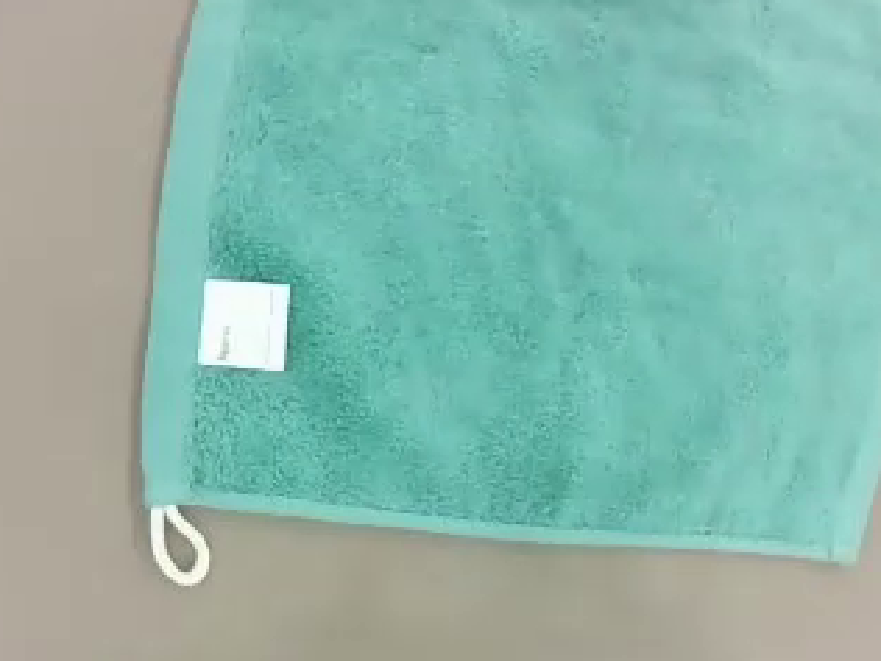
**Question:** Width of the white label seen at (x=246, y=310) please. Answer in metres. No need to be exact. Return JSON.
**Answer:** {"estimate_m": 0.03}

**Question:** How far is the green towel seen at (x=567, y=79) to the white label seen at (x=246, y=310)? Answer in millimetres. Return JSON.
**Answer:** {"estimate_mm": 154}

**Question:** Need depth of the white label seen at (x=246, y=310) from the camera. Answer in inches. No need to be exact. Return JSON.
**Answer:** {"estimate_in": 14}

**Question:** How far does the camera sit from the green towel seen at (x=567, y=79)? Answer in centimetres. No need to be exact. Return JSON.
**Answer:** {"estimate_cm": 38}

